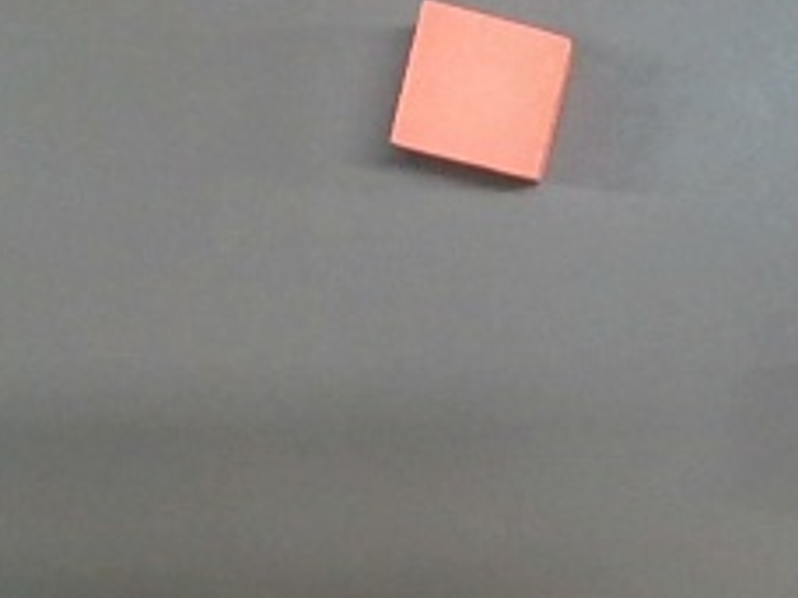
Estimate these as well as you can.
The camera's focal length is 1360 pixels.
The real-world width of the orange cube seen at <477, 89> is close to 6.2 cm.
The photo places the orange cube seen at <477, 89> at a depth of 54.9 cm.
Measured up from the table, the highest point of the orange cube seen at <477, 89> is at 5.8 cm.
